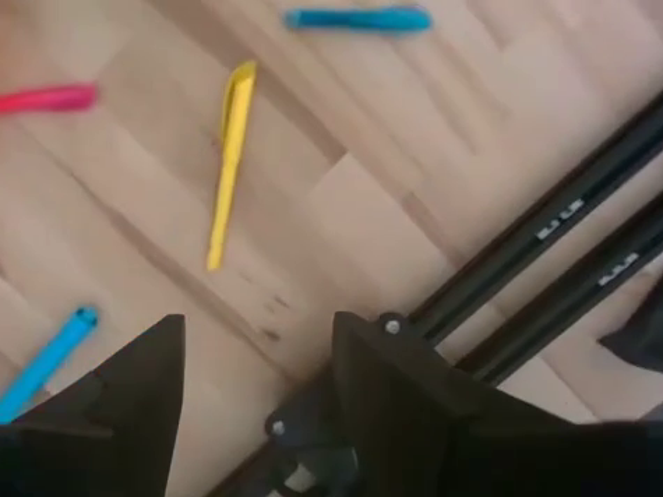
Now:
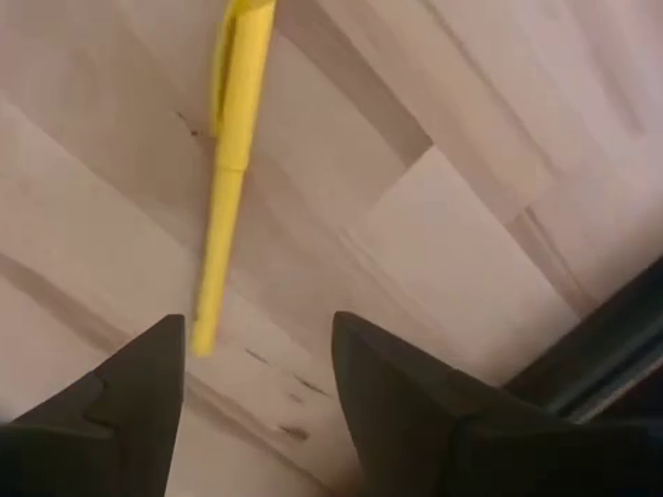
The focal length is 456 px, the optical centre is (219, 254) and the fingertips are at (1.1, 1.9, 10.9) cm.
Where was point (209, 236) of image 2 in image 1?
[218, 199]
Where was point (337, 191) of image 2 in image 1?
[292, 177]
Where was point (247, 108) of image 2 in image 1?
[239, 130]
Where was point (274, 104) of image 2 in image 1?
[255, 129]
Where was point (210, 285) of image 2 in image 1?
[217, 227]
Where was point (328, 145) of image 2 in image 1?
[286, 151]
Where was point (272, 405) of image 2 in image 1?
[255, 313]
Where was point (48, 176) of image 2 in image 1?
[137, 166]
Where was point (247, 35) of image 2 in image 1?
[240, 93]
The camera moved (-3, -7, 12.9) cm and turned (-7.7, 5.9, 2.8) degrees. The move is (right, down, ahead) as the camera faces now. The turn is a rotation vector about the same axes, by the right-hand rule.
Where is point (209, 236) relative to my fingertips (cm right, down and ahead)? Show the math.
Match in image 1: (218, 199)
Lens distortion: small
Without the rotation = (218, 199) rotated by (7.7, -5.9, -2.8) degrees = (166, 136)
Shift in y = 136 - 236 = -100 px
Pixels from centre = 136 - 254 = -118 px
Depth = (focal length × move down - pixels from centre × move ahead) / shift = (456 × (-7) - (-118) × 12.9) / (-100) = (-3192 - (-1522.2)) / (-100) = -1669.8 / (-100) = 16.7 cm
Right of the camera = (x - centre x) × depth / focal length = (209 - 219) × 16.7 / 456 = -0.4 cm
Down from the camera = (y - centre y) × depth / focal length = (236 - 254) × 16.7 / 456 = -0.7 cm
Offset = (right, down, depth) - fingertips = (-0.4, -0.7, 16.7) - (1.1, 1.9, 10.9) = (-1.5, -2.6, 5.8) cm
Would closing now pinch that exact spot? no
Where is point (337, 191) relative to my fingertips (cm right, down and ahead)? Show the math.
Match in image 1: (292, 177)
Lens distortion: small
Without the rotation = (292, 177) rotated by (7.7, -5.9, -2.8) degrees = (241, 111)
Shift in x = 241 - 337 = -96 px
Pixels from centre = 241 - 219 = 22 px
Depth = (focal length × move right - pixels from centre × move ahead) / shift = (456 × (-3) - 22 × 12.9) / (-96) = (-1368 - 283.8) / (-96) = -1651.8 / (-96) = 17.2 cm
Right of the camera = (x - centre x) × depth / focal length = (337 - 219) × 17.2 / 456 = 4.5 cm
Down from the camera = (y - centre y) × depth / focal length = (191 - 254) × 17.2 / 456 = -2.4 cm
Offset = (right, down, depth) - fingertips = (4.5, -2.4, 17.2) - (1.1, 1.9, 10.9) = (3.4, -4.3, 6.3) cm
Would closing now pinch that exact spot? no
